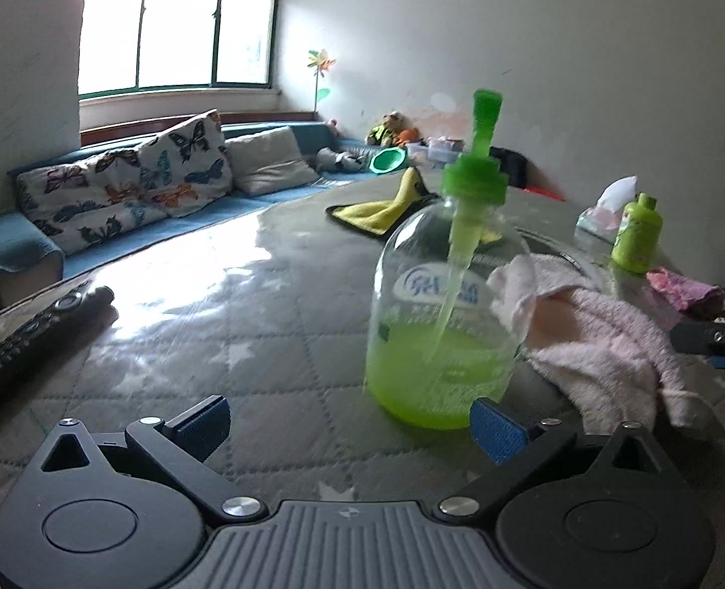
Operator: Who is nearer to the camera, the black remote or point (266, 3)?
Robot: The black remote.
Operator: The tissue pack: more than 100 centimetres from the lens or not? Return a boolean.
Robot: False
